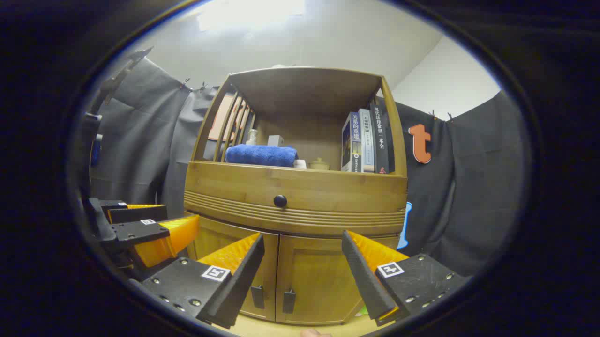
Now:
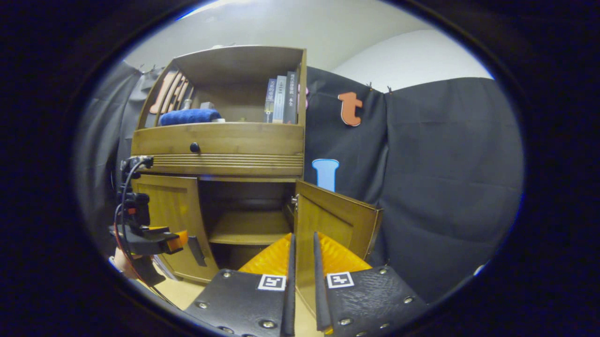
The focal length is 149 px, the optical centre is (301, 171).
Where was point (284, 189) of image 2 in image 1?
hidden
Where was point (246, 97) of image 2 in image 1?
[317, 130]
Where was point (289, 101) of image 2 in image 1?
[379, 142]
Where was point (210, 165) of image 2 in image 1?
[299, 223]
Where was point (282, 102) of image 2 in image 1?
[371, 143]
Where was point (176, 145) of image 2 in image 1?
[252, 193]
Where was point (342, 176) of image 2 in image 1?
[414, 218]
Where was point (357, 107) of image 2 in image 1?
[426, 142]
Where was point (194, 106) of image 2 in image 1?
[260, 138]
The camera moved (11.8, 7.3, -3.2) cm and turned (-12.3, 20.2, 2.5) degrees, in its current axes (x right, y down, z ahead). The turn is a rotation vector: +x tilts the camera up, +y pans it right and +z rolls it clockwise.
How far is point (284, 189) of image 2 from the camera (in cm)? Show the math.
Match in image 1: hidden, so can't triangulate
Estimated depth ≈ 71.8 cm
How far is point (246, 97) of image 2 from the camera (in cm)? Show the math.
Match in image 1: (317, 130)
Lens distortion: too large to triangulate
Estimated depth ≈ 66.8 cm
